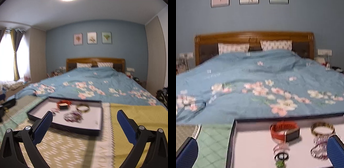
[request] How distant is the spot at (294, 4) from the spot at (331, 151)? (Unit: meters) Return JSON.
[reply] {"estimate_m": 2.52}
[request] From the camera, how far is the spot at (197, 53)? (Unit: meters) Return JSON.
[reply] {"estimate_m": 2.29}
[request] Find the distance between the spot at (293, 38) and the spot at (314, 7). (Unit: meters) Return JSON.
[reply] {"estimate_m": 0.65}
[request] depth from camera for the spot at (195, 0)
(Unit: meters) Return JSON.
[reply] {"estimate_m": 2.18}
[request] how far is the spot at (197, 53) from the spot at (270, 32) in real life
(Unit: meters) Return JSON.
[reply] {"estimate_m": 1.13}
